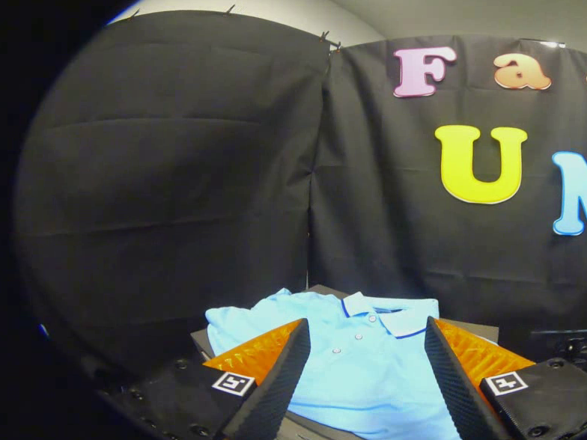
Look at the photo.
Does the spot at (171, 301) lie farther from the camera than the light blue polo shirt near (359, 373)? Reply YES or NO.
YES
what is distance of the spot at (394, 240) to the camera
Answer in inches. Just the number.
32.3
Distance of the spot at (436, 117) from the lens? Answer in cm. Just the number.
71.8
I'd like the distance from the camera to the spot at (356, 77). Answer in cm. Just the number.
87.5
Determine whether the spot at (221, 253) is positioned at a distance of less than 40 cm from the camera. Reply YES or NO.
NO
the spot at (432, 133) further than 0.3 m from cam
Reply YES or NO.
YES
